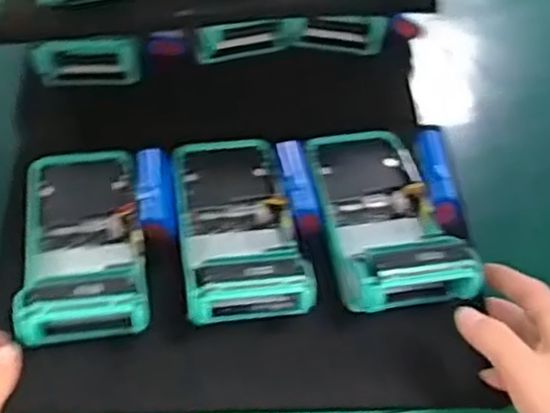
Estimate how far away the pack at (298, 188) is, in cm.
55.9
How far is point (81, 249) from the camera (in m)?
0.50
